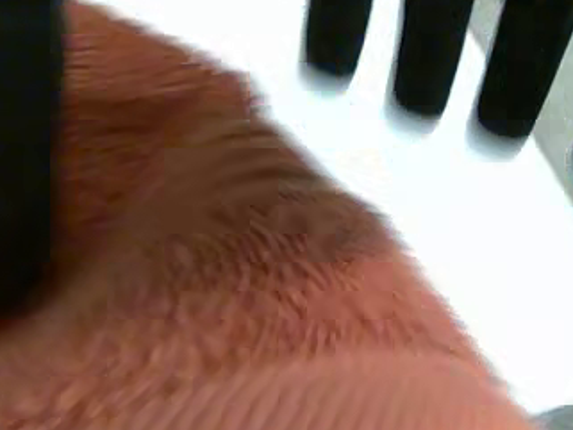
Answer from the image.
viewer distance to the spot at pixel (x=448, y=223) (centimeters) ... 37.7
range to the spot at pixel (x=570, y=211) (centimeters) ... 52.0
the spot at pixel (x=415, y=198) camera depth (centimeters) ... 36.9
